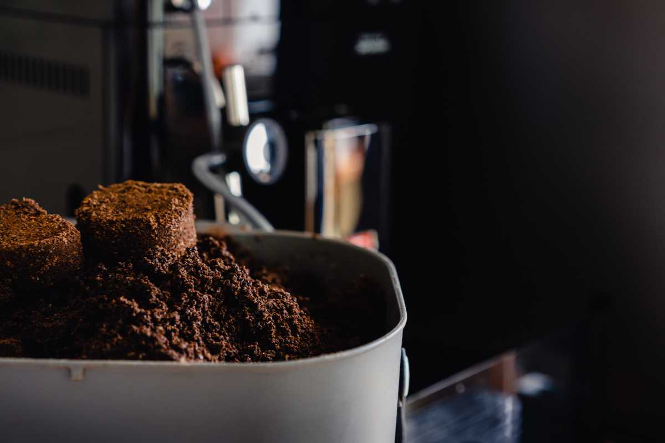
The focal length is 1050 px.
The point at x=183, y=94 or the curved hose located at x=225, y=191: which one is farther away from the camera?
The point at x=183, y=94 is farther.
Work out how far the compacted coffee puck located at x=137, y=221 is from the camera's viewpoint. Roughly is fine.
Approximately 53 centimeters.
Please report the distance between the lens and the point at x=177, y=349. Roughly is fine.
Around 49 centimeters.
